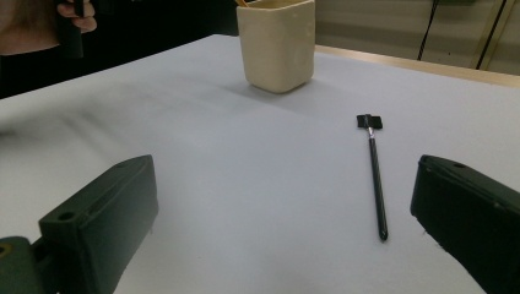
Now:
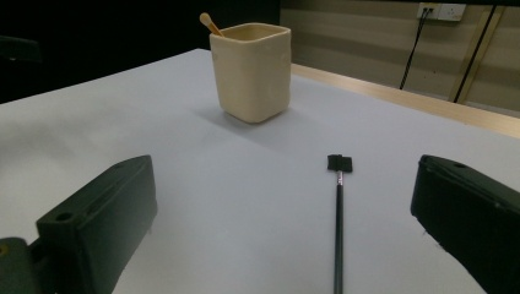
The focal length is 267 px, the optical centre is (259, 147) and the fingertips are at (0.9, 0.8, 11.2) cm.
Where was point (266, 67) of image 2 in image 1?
[292, 35]
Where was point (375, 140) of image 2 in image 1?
[401, 101]
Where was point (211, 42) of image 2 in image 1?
[238, 14]
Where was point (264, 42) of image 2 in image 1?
[291, 9]
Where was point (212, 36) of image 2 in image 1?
[239, 8]
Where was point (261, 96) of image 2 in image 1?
[288, 64]
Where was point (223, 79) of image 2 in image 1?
[250, 49]
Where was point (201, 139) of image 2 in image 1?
[231, 108]
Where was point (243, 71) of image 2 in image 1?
[271, 39]
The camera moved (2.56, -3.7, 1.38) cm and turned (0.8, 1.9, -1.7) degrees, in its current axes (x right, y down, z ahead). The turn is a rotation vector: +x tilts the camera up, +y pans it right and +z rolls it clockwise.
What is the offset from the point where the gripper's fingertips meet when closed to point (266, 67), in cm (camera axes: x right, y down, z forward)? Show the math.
In image 1: (292, 35)
Lens distortion: small
Corrected for the turn = (292, 35) rotated by (-0.8, -1.9, 1.7) degrees = (286, 41)
Shift in y = 41 − 67 = -26 px
Pixels from centre = 41 − 147 = -106 px
Depth = (focal length × move down − pixels from centre × move ahead) / shift = (267 × (-3.7) − (-106) × 1.38) / (-26) = (-987.9 − (-146.28)) / (-26) = -841.62 / (-26) = 32.4 cm
Right of the camera = (x − centre x) × depth / focal length = (266 − 259) × 32.4 / 267 = 0.8 cm
Down from the camera = (y − centre y) × depth / focal length = (67 − 147) × 32.4 / 267 = -9.7 cm
From the fingertips = (right, down, depth) − fingertips = (0.8, -9.7, 32.4) − (0.9, 0.8, 11.2) = (-0.1, -10.5, 21.2) cm
Between the fingers? no
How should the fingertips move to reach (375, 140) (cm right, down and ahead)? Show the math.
In image 1: (401, 101)
Lens distortion: small
Corrected for the turn = (401, 101) rotated by (-0.8, -1.9, 1.7) degrees = (391, 110)
Shift in y = 110 − 140 = -30 px
Pixels from centre = 110 − 147 = -37 px
Depth = (focal length × move down − pixels from centre × move ahead) / shift = (267 × (-3.7) − (-37) × 1.38) / (-30) = (-987.9 − (-51.06)) / (-30) = -936.84 / (-30) = 31.2 cm
Right of the camera = (x − centre x) × depth / focal length = (375 − 259) × 31.2 / 267 = 13.6 cm
Down from the camera = (y − centre y) × depth / focal length = (140 − 147) × 31.2 / 267 = -0.8 cm
From the fingertips = (right, down, depth) − fingertips = (13.6, -0.8, 31.2) − (0.9, 0.8, 11.2) = (12.7, -1.6, 20.0) cm
Between the fingers? no
